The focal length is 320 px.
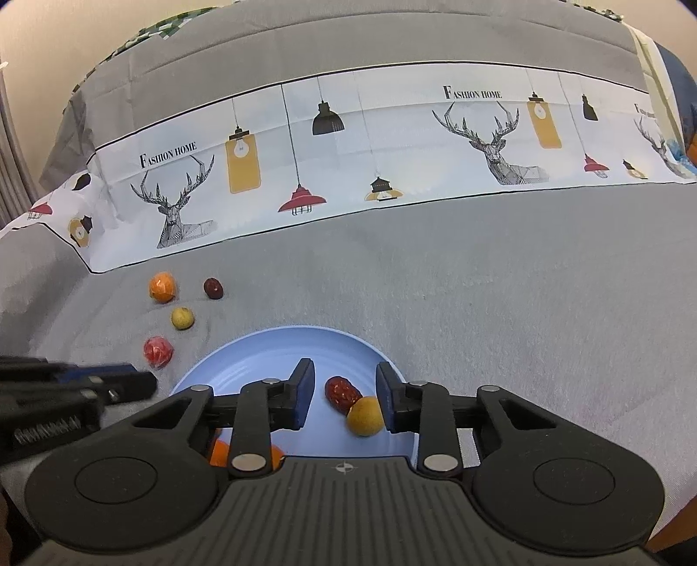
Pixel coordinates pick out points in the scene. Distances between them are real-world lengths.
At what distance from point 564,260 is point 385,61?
47.7 cm

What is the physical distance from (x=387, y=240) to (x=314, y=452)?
0.282 m

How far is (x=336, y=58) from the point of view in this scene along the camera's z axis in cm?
50.2

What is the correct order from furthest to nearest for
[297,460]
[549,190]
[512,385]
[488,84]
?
[488,84] → [549,190] → [512,385] → [297,460]

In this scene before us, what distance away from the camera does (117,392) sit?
132 mm

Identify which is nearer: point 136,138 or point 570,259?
point 570,259

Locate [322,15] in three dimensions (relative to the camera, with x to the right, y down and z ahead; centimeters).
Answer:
(-4.7, -53.8, 46.4)

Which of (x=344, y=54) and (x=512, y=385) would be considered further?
(x=344, y=54)

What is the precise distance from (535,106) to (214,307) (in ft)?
2.329

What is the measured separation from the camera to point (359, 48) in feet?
1.625

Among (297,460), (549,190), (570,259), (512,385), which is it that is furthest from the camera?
(549,190)

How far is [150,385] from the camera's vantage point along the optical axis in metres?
0.158

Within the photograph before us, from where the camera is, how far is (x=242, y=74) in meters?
0.502

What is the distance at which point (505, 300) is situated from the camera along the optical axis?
297 mm

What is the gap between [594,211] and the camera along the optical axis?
15.77 inches

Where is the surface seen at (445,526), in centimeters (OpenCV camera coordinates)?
(1.5, 3.6, 3.9)

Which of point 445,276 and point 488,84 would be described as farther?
point 488,84

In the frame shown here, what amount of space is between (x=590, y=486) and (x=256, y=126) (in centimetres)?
64.6

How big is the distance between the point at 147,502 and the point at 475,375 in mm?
245

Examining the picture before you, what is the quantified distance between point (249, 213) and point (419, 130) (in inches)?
13.49

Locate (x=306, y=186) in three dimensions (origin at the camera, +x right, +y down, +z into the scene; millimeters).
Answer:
(-70, -183, 550)

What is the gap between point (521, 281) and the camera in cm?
31.3

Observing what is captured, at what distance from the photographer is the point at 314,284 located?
36.8cm
